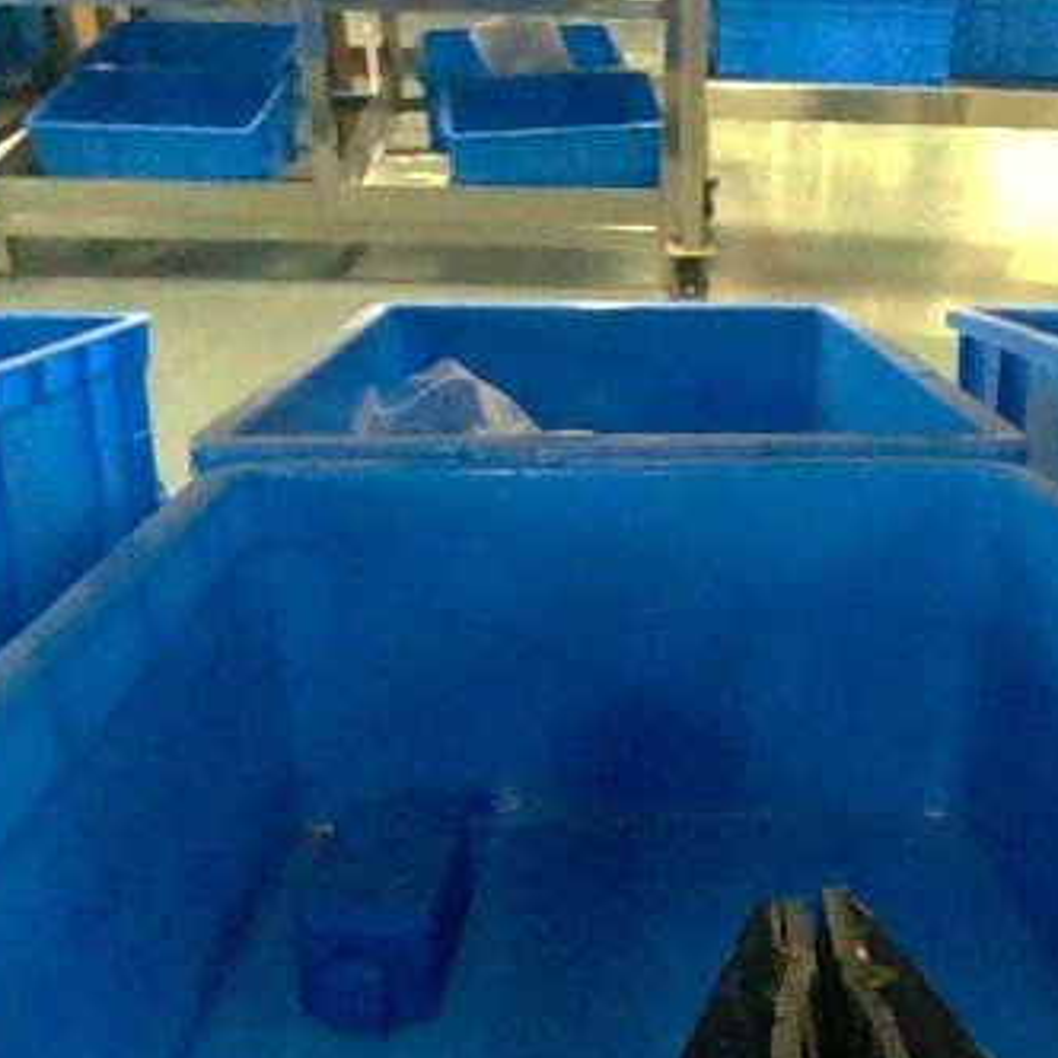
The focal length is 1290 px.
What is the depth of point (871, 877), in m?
0.511
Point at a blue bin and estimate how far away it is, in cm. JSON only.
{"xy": [750, 403], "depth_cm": 97.2}
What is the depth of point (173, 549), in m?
0.407
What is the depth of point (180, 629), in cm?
41.0
